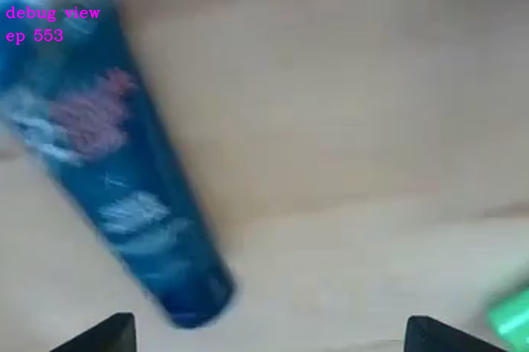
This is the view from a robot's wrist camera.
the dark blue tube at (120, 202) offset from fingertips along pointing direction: 5 cm.
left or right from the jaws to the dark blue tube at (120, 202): Left.
